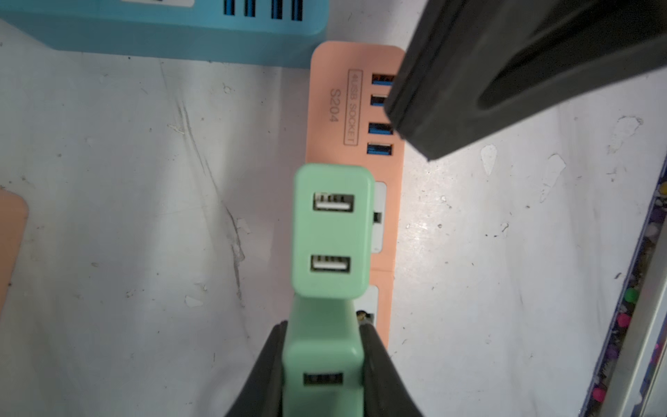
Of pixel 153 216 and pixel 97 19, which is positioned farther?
pixel 153 216

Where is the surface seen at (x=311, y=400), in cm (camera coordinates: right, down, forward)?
(-0.5, 5.5, 7.1)

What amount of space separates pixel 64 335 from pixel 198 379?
0.085m

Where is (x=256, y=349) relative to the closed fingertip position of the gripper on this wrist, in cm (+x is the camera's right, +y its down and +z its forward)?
(-4.7, 3.8, 5.9)

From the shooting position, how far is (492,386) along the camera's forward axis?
16.9 centimetres

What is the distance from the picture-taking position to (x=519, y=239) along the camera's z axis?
0.528 ft

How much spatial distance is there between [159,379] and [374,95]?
0.208m

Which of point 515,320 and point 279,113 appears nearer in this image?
point 279,113

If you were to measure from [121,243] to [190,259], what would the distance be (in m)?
0.041

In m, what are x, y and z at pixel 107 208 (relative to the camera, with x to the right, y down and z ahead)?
(-0.132, 0.002, 0.140)

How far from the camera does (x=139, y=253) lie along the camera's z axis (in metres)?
0.143

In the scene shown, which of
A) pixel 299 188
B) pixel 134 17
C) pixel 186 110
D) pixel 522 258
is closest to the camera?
pixel 299 188

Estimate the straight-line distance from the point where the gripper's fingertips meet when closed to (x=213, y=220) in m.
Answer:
0.096

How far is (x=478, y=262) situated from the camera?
16.0 centimetres

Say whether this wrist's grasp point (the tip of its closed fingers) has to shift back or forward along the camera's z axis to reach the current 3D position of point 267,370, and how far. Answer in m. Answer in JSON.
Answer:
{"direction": "back", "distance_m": 0.027}

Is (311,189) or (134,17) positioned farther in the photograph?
(134,17)

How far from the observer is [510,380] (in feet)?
0.557

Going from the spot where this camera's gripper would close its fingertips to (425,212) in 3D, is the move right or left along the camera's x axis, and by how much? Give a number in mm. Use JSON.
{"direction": "right", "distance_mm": 64}

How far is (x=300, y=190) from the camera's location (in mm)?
70

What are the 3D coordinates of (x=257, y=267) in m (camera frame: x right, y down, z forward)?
(-0.045, 0.037, 0.149)

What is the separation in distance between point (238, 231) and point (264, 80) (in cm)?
8.7

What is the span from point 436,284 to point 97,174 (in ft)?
0.727

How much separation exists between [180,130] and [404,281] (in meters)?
0.167

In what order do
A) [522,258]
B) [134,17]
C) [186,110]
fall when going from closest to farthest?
[134,17] < [186,110] < [522,258]

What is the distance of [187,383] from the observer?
152 millimetres

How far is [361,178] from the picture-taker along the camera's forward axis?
7.1 centimetres

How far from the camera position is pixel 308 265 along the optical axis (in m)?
0.072
